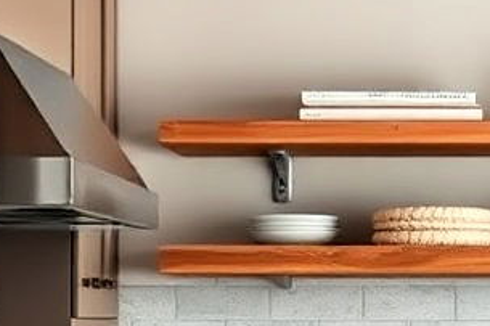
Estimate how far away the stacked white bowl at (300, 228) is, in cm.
417.2
